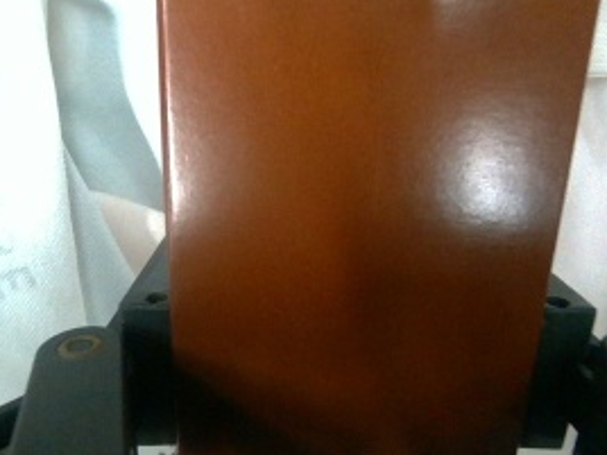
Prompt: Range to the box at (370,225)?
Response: about 2.7 inches

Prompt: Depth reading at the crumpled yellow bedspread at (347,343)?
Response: There isn't a crumpled yellow bedspread in this view.

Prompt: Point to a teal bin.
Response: I'd need a view that shows the teal bin, and this one doesn't.

